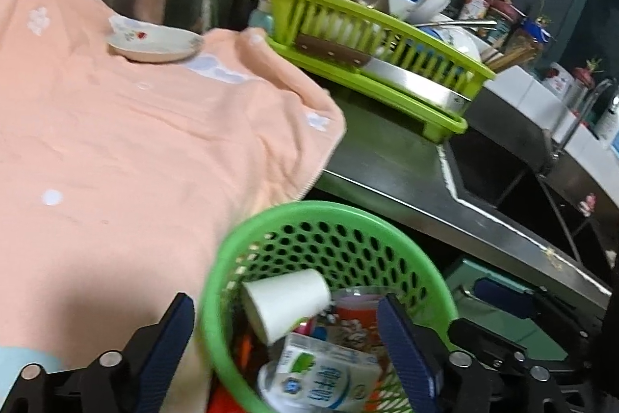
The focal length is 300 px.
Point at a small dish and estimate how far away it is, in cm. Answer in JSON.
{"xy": [156, 44], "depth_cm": 47.2}
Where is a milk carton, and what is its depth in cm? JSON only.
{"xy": [327, 381], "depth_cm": 28.2}
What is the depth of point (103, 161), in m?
0.257
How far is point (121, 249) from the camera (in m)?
0.207
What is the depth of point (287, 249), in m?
0.374
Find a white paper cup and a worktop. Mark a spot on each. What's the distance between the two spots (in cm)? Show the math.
White paper cup: pixel (286, 307), depth ≈ 30.5 cm
Worktop: pixel (386, 167), depth ≈ 39.6 cm
Offset in the image plane ≈ 21.1 cm
Depth offset = 39.6 − 30.5 = 9.1 cm
Straight-line distance = √(offset in the image plane² + depth offset²) = √(21.1² + 9.1²) = 23.0 cm
